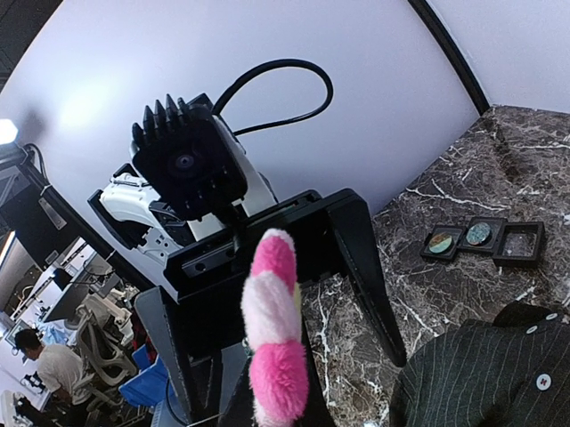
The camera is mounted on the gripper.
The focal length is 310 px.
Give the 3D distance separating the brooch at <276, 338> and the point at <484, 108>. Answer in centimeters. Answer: Around 85 centimeters.
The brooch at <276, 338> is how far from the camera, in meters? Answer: About 0.06 meters from the camera.
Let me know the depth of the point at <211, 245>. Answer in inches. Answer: Its depth is about 7 inches.
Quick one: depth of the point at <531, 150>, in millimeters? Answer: 429 millimeters.
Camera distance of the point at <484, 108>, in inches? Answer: The depth is 25 inches.
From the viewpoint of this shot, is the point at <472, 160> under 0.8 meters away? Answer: yes
